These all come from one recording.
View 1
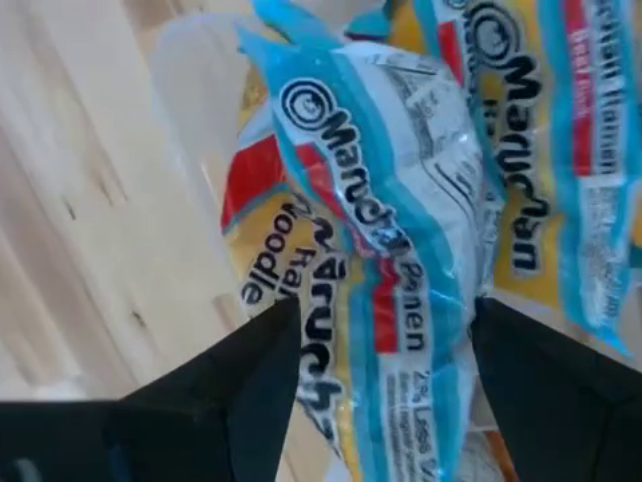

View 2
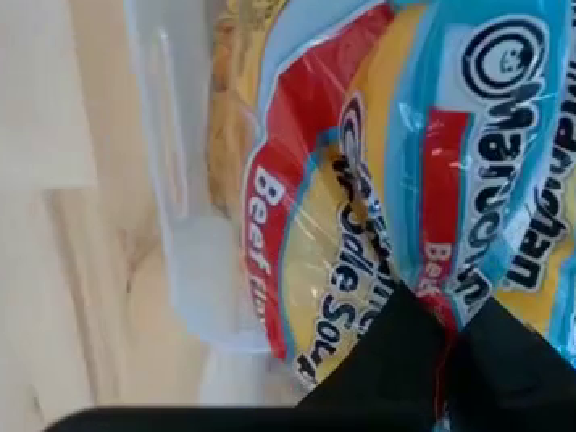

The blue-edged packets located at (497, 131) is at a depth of 7.9 cm.
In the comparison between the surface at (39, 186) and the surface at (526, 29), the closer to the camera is the surface at (526, 29).
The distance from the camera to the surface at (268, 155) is 11.4 cm.
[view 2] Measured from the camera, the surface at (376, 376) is 6.5 cm away.
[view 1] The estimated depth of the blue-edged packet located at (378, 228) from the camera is 10.2 cm.
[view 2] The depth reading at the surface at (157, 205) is 24.3 cm.
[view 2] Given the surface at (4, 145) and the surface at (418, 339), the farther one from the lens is the surface at (4, 145).
